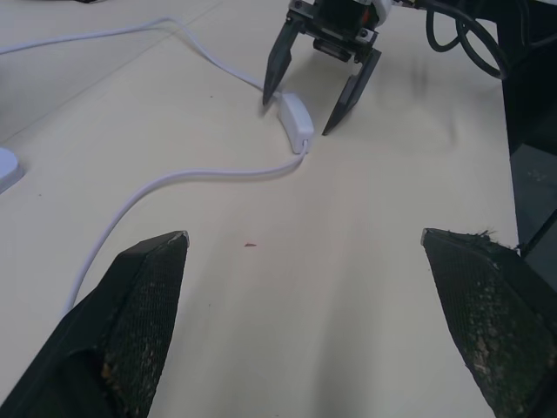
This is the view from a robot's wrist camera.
From the spot at pixel x=113, y=97, how far is the switch near x=294, y=119?
A) 5.5cm
B) 11.8cm
C) 8.1cm
D) 17.3cm
-> D
i need the depth for the switch near x=294, y=119
A) 48.6cm
B) 27.0cm
-> B
How far off is the spot at pixel x=113, y=97 from whoever took this picture?
A) 31.3cm
B) 63.1cm
C) 7.7cm
D) 15.5cm
-> A
Would the spot at pixel x=283, y=136 be farther from the viewpoint than the spot at pixel x=258, y=90?
A) Yes
B) No
-> B
What is the Euclidean distance between the spot at pixel x=283, y=136 and the spot at pixel x=261, y=241?
A) 10.9cm
B) 5.0cm
-> A
